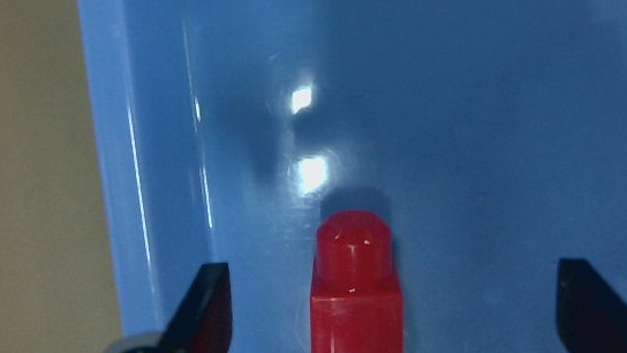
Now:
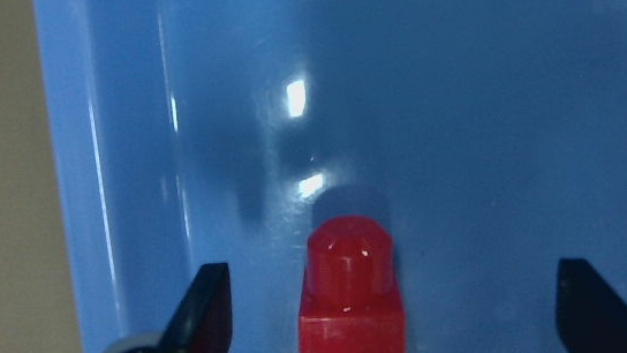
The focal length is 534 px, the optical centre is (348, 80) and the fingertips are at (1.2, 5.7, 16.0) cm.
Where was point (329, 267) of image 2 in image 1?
[335, 254]
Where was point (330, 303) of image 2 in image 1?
[337, 285]
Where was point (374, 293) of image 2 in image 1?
[375, 277]
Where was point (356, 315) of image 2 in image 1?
[360, 295]
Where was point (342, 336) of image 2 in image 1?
[348, 313]
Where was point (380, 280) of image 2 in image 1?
[381, 265]
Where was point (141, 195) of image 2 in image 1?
[172, 192]
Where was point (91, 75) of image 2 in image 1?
[130, 86]
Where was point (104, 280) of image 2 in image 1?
[141, 266]
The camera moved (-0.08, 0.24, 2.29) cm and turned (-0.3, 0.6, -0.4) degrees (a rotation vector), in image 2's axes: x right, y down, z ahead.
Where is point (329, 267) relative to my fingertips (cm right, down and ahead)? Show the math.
Match in image 1: (335, 254)
Lens distortion: small
Without the rotation = (335, 254) rotated by (0.3, -0.6, 0.4) degrees = (328, 251)
Shift in y = 251 - 267 = -16 px
Pixels from centre = 251 - 80 = 171 px
Depth = (focal length * move down - pixels from centre * move ahead) / shift = (534 * 0.24 - 171 * 2.29) / (-16) = (128.16 - 391.59) / (-16) = -263.43 / (-16) = 16.5 cm
Right of the camera = (x - centre x) * depth / focal length = (329 - 348) * 16.5 / 534 = -0.6 cm
Down from the camera = (y - centre y) * depth / focal length = (267 - 80) * 16.5 / 534 = 5.8 cm
Offset = (right, down, depth) - fingertips = (-0.6, 5.8, 16.5) - (1.2, 5.7, 16.0) = (-1.8, 0.1, 0.5) cm
Between the fingers? yes
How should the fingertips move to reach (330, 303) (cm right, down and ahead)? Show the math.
Match in image 1: (337, 285)
Lens distortion: small
Without the rotation = (337, 285) rotated by (0.3, -0.6, 0.4) degrees = (330, 282)
Shift in y = 282 - 303 = -21 px
Pixels from centre = 282 - 80 = 202 px
Depth = (focal length * move down - pixels from centre * move ahead) / shift = (534 * 0.24 - 202 * 2.29) / (-21) = (128.16 - 462.58) / (-21) = -334.42 / (-21) = 15.9 cm
Right of the camera = (x - centre x) * depth / focal length = (330 - 348) * 15.9 / 534 = -0.5 cm
Down from the camera = (y - centre y) * depth / focal length = (303 - 80) * 15.9 / 534 = 6.6 cm
Offset = (right, down, depth) - fingertips = (-0.5, 6.6, 15.9) - (1.2, 5.7, 16.0) = (-1.7, 0.9, -0.1) cm
Between the fingers? yes
